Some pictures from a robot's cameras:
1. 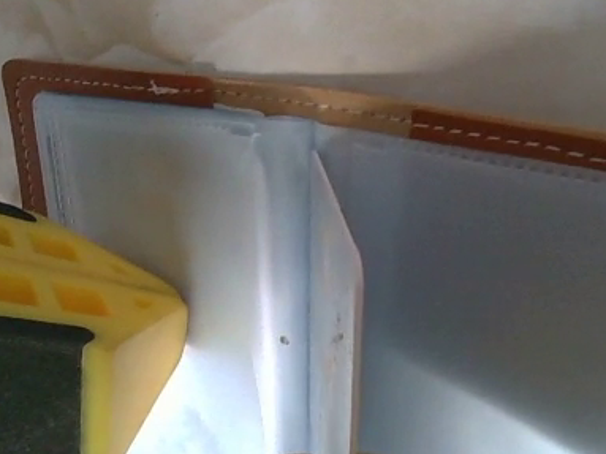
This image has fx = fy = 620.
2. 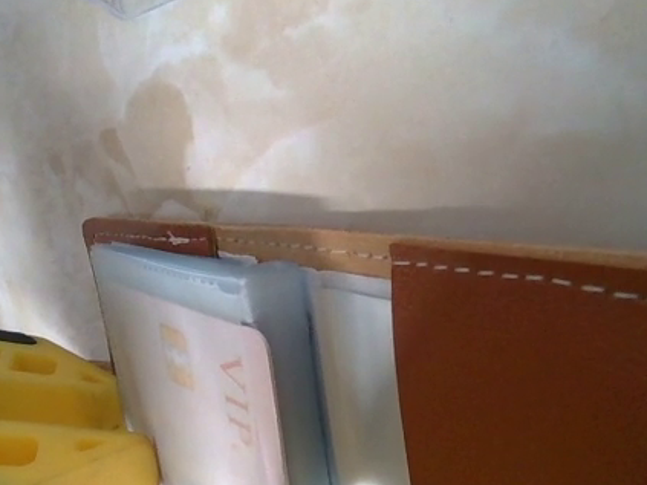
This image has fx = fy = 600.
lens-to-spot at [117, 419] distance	14.1 cm
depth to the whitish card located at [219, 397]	10.0 cm
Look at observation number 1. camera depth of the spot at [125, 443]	11.5 cm
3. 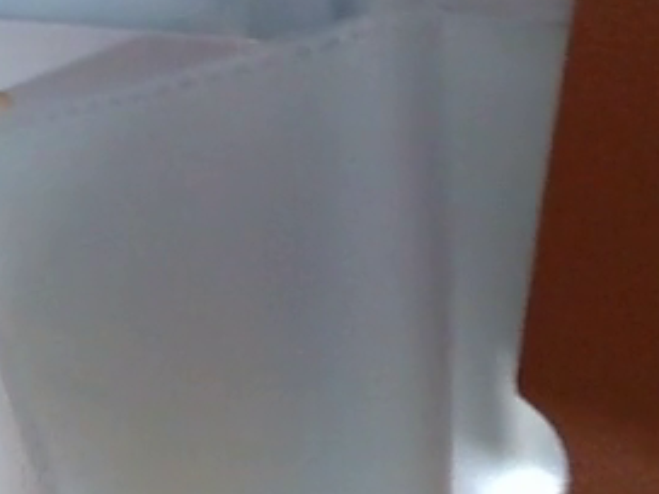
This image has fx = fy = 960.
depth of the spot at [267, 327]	8.3 cm
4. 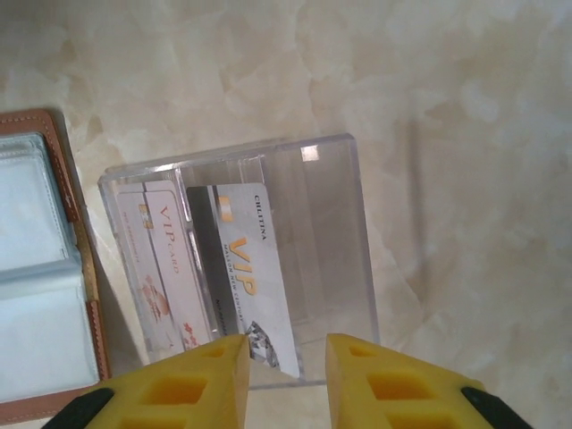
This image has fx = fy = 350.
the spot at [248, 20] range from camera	17.2 cm
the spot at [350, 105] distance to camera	18.4 cm
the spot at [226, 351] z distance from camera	7.9 cm
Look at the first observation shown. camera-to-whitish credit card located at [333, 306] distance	10.5 cm
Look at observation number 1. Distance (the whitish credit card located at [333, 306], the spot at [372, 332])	1.8 cm
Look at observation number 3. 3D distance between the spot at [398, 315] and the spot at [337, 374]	0.7 cm
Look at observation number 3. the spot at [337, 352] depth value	8.4 cm
